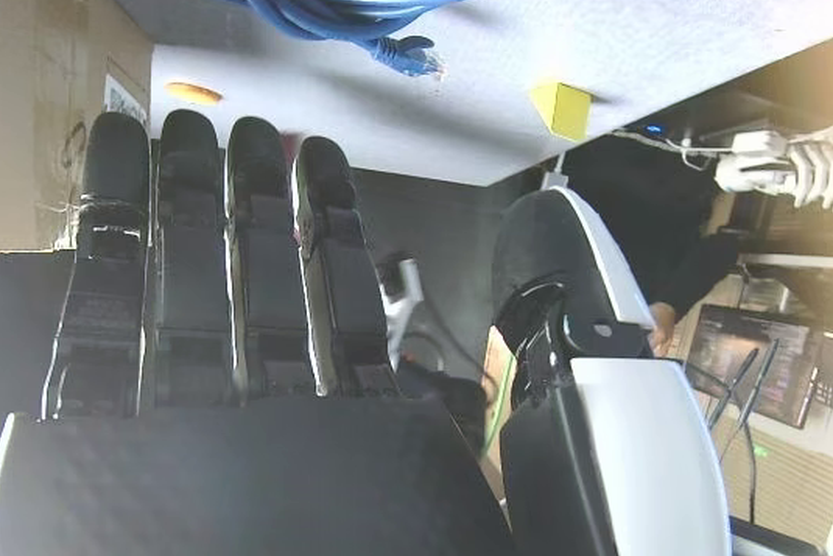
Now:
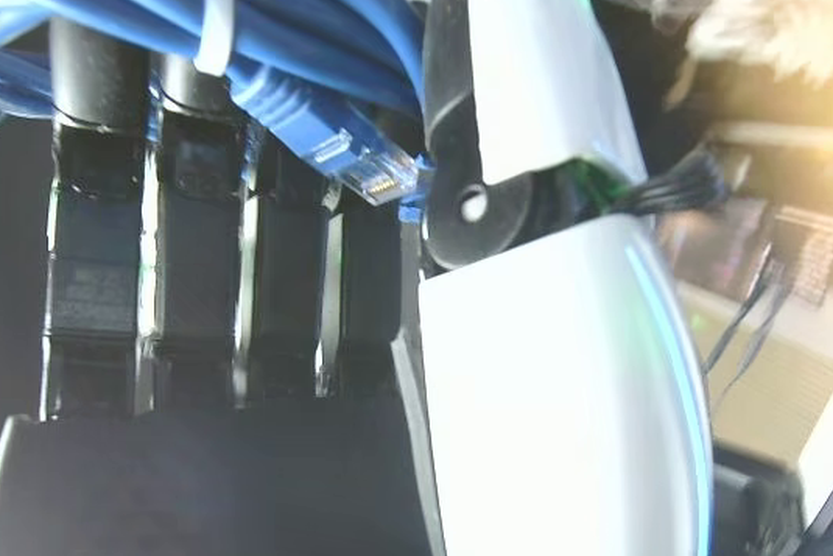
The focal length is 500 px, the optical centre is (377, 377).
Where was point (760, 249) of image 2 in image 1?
[807, 373]
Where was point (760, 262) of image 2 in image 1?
[808, 385]
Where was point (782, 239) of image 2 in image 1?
[828, 362]
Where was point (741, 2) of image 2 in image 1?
[760, 147]
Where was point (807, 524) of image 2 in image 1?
out of view
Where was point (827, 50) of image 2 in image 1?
out of view
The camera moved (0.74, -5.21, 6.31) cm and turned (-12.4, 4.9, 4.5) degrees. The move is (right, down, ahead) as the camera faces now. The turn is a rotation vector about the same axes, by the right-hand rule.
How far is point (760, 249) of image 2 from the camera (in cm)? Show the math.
Same point in image 1: (807, 373)
Lens distortion: too large to triangulate
Depth by eye ≈ 171.6 cm
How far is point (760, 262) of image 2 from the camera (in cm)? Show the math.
Same point in image 1: (808, 385)
Lens distortion: too large to triangulate
Depth by eye ≈ 171.5 cm
